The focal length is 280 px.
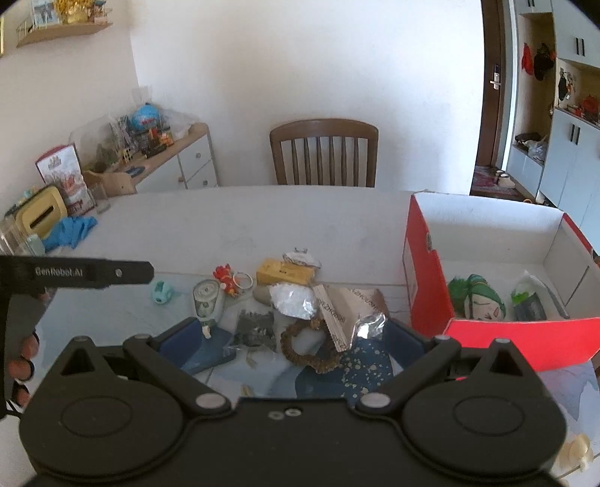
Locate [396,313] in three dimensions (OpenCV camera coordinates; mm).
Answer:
(125, 70, 322)

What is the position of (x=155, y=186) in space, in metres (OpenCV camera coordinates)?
(-0.471, -0.236, 0.846)

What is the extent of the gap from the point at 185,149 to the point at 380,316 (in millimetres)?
1037

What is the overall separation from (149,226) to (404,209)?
0.534m

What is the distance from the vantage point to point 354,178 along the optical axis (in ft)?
3.842

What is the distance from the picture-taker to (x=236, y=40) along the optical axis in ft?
2.967

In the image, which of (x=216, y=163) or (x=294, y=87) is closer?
(x=294, y=87)

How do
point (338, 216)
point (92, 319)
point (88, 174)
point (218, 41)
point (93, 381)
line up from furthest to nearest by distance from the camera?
point (218, 41) → point (88, 174) → point (338, 216) → point (92, 319) → point (93, 381)

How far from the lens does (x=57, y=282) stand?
0.131 m

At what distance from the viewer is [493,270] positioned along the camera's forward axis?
351 mm

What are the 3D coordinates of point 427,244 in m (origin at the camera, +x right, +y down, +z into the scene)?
(0.138, -0.012, 0.266)

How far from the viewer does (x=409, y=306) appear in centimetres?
32.7

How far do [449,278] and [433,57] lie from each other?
104.4 cm

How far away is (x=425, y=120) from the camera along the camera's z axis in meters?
1.019

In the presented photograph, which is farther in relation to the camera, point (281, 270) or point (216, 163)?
point (216, 163)

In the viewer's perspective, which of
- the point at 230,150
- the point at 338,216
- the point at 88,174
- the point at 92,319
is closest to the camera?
the point at 92,319

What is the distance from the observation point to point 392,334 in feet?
0.372

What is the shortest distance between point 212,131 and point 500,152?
2.823 metres

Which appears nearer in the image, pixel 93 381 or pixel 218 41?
pixel 93 381

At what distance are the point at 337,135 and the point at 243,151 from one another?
458 millimetres

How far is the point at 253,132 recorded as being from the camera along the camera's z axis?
3.880ft

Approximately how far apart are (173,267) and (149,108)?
1.055 m

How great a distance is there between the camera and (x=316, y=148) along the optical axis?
1142 millimetres
